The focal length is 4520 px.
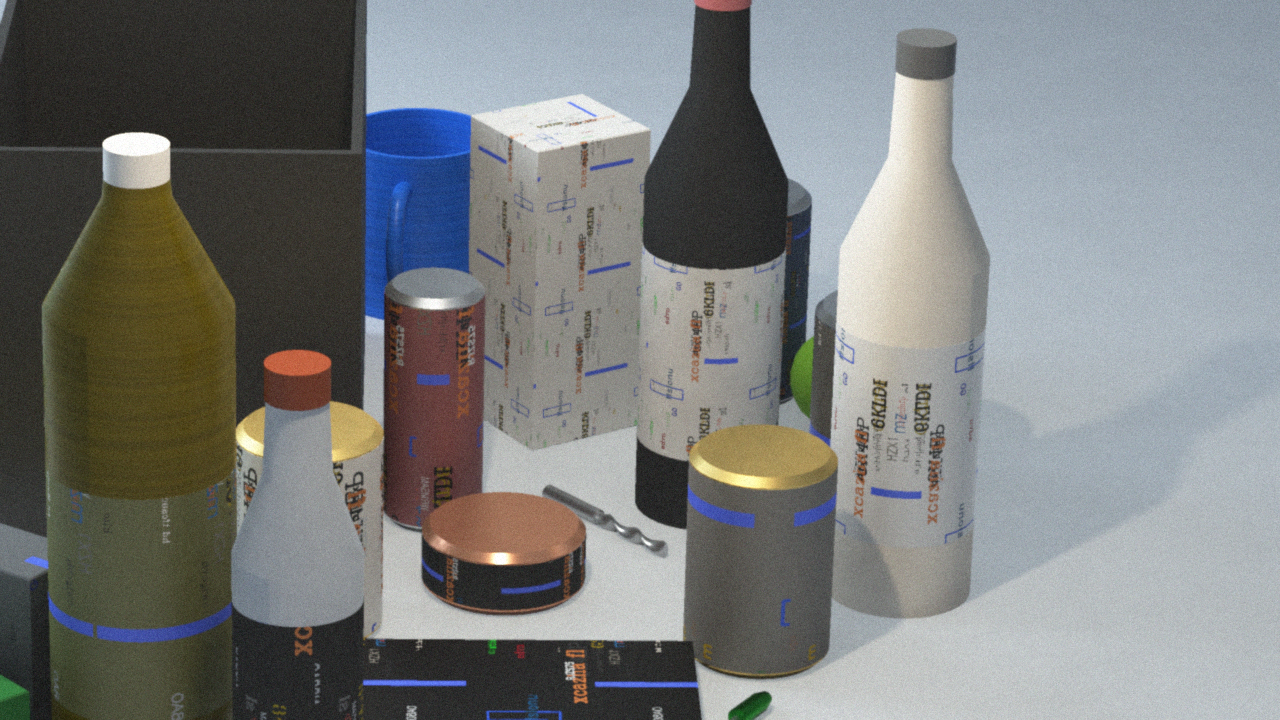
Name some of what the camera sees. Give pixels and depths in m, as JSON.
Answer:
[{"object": "can", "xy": [432, 392], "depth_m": 2.366}]

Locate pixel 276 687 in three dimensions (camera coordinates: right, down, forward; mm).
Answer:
(-164, 148, 2041)

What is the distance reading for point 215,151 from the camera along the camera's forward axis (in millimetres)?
2297

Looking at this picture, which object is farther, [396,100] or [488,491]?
[396,100]

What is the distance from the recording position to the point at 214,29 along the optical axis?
257.9cm

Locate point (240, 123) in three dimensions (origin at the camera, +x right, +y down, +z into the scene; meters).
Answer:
(-0.230, -0.136, 2.601)

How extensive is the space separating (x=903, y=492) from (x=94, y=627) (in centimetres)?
44.3

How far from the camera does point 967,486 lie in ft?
7.58

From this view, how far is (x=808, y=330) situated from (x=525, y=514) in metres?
0.39

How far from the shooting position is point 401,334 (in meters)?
2.36

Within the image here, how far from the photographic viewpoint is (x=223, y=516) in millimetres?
2085

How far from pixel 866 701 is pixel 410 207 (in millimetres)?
549

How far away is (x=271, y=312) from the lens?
7.646 feet

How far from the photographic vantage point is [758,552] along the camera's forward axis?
2.22m

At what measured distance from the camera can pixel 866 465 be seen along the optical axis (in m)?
2.29

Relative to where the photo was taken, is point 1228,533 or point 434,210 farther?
point 434,210

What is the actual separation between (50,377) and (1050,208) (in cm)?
99.3

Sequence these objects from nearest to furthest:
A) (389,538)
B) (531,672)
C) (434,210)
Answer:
(531,672) < (389,538) < (434,210)
